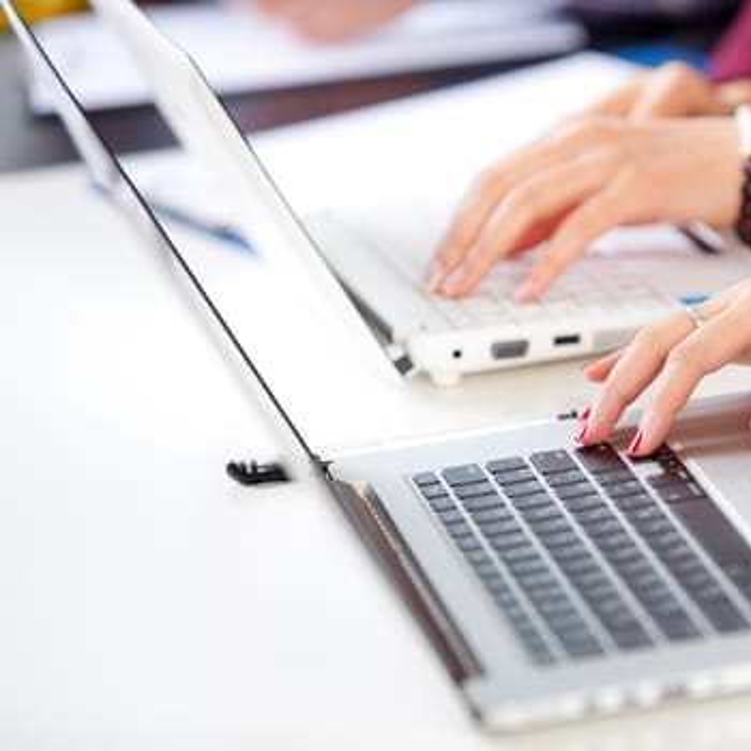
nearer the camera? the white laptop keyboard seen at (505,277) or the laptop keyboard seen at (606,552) the laptop keyboard
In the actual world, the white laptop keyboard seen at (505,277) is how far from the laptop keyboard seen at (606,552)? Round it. approximately 38 cm
